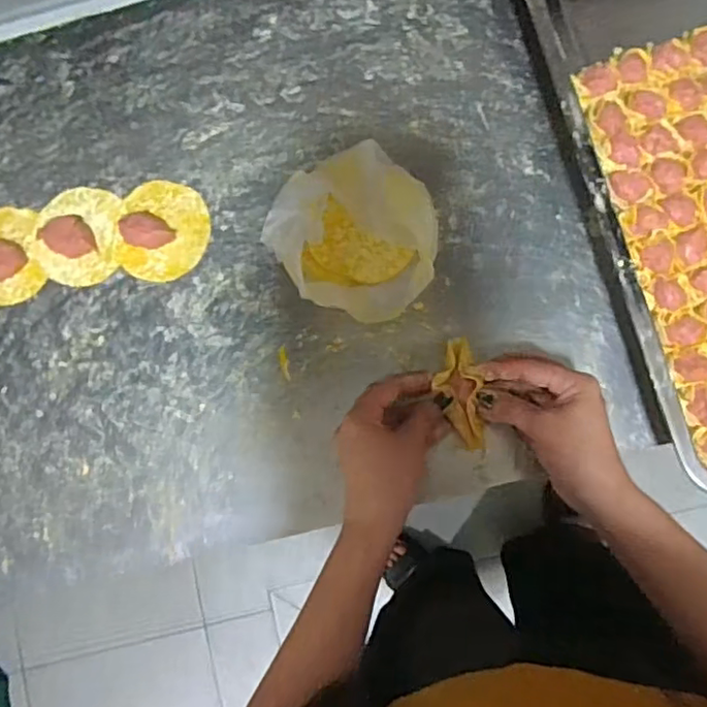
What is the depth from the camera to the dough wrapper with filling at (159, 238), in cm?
52.7
